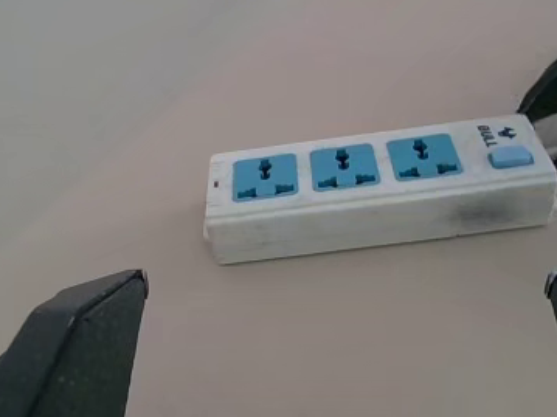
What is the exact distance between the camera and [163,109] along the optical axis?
441 mm

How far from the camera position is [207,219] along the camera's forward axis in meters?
0.307

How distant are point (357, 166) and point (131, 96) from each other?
0.713ft

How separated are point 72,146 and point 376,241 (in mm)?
228

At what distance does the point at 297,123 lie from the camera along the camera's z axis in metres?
0.404

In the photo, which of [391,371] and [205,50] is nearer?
[391,371]

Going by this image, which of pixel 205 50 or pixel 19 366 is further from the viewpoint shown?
pixel 205 50

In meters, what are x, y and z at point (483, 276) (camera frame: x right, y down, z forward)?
(0.098, 0.033, 0.292)

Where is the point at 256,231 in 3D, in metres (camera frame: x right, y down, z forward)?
(-0.011, 0.012, 0.310)

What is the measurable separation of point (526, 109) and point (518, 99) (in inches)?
1.40

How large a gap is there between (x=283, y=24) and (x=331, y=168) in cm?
23.6

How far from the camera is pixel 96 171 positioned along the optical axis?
0.399 m

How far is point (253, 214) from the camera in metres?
0.305

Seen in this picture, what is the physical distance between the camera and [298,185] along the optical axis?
0.314 meters

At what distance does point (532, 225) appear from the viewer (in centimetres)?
31.0

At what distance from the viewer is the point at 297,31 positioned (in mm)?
500

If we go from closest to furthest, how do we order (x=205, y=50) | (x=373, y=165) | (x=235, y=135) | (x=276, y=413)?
(x=276, y=413) < (x=373, y=165) < (x=235, y=135) < (x=205, y=50)

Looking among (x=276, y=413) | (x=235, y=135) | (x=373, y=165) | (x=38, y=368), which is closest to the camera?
(x=38, y=368)

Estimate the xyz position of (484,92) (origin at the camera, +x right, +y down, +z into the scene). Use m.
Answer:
(0.134, -0.075, 0.401)

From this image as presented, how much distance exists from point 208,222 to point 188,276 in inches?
1.32

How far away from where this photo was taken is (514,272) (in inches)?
11.46

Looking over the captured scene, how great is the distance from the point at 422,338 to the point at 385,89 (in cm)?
20.3

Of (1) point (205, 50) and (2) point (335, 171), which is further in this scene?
(1) point (205, 50)
